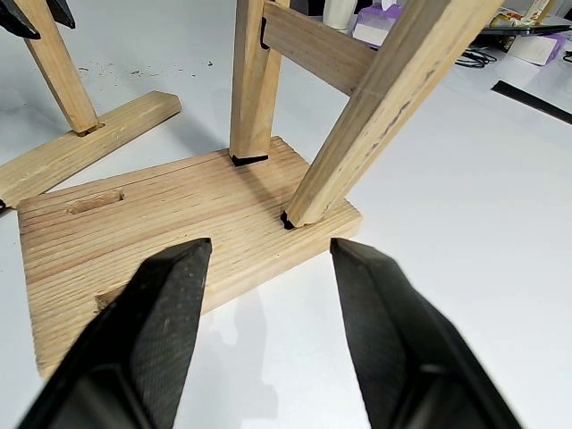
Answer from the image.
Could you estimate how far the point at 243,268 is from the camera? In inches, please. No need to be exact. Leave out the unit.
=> 7
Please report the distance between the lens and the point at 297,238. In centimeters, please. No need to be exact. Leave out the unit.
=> 19
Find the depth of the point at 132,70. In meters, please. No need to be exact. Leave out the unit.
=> 0.38
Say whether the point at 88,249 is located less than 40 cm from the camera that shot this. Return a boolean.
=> true
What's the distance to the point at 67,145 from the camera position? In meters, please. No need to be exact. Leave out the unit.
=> 0.24
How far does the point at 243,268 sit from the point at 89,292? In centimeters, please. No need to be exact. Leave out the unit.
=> 9
